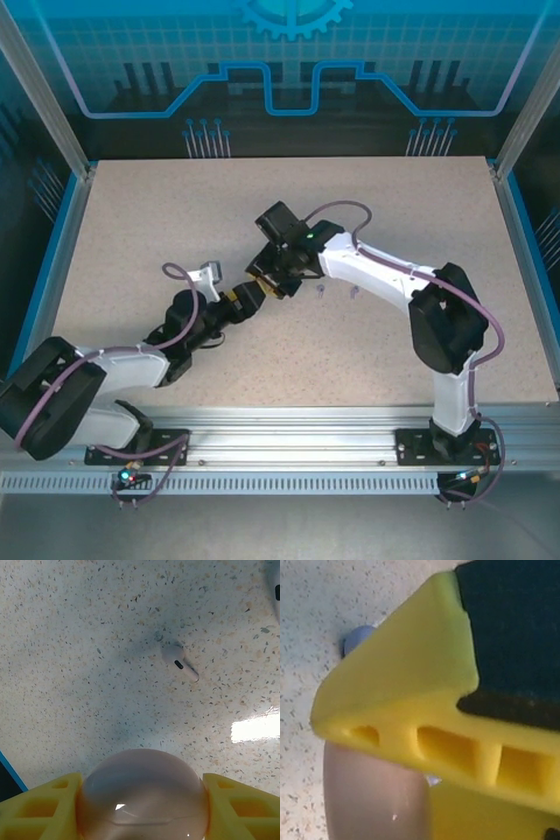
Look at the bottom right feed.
the pinkish charging case located at [370, 819] camera depth	0.087 m
depth at the point at [523, 571]	0.083 m
3D distance between the pinkish charging case located at [370, 819] and the point at [439, 825]	0.046 m
the point at [439, 825] distance to camera	0.129 m
